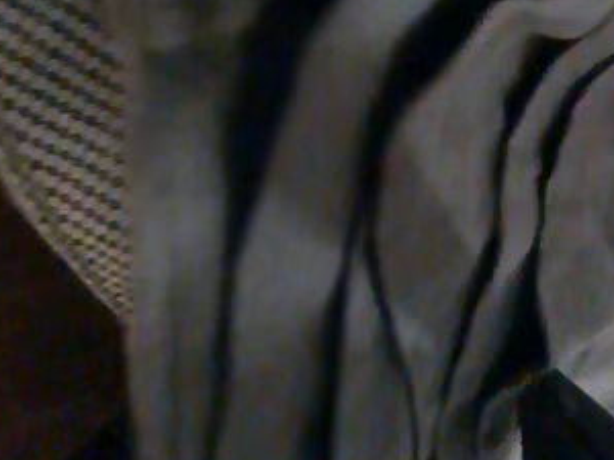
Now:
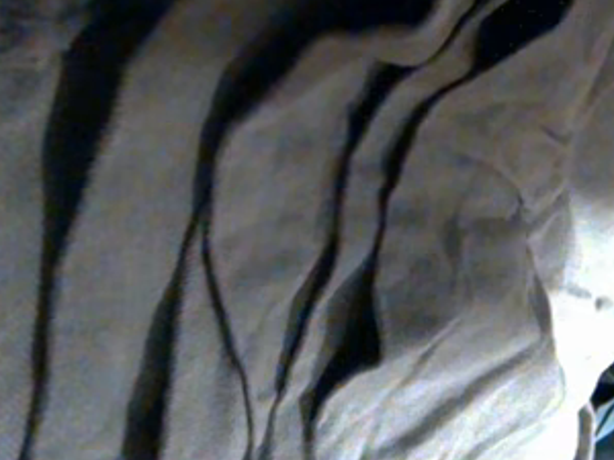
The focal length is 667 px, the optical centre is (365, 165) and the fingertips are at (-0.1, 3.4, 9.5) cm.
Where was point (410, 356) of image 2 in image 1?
[572, 355]
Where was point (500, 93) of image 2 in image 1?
out of view
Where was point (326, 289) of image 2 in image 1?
[489, 286]
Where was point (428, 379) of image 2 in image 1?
[589, 378]
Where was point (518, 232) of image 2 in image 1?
out of view
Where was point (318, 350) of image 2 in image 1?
[480, 353]
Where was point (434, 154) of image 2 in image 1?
[591, 137]
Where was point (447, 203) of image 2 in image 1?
[603, 191]
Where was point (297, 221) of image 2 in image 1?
[459, 213]
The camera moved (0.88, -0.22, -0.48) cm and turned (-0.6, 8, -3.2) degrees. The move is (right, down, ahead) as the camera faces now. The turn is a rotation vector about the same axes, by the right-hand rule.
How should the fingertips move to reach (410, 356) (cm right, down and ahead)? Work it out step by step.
Same point in image 1: (572, 355)
Lens distortion: small
Without the rotation = (572, 355) rotated by (0.6, -8, 3.2) degrees = (463, 350)
Parallax in x = 463 − 410 = 53 px
Pixels from centre = 463 − 365 = 98 px
Depth = (focal length × move right − pixels from centre × move ahead) / parallax = (667 × 0.88 − 98 × (-0.48)) / 53 = (586.96 − (-47.04)) / 53 = 634 / 53 = 12.0 cm
Right of the camera = (x − centre x) × depth / focal length = (410 − 365) × 12.0 / 667 = 0.8 cm
Down from the camera = (y − centre y) × depth / focal length = (356 − 165) × 12.0 / 667 = 3.4 cm
Offset = (right, down, depth) − fingertips = (0.8, 3.4, 12.0) − (-0.1, 3.4, 9.5) = (0.9, 0.0, 2.5) cm
Between the fingers? no
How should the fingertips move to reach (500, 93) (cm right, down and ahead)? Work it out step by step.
Same point in image 1: out of view, so can't triangulate
Estimated depth ≈ 11.9 cm
Right of the camera = (x − centre x) × depth / focal length = (500 − 365) × 11.9 / 667 = 2.4 cm
Down from the camera = (y − centre y) × depth / focal length = (93 − 165) × 11.9 / 667 = -1.3 cm
Offset = (right, down, depth) − fingertips = (2.4, -1.3, 11.9) − (-0.1, 3.4, 9.5) = (2.5, -4.7, 2.4) cm
Between the fingers? no
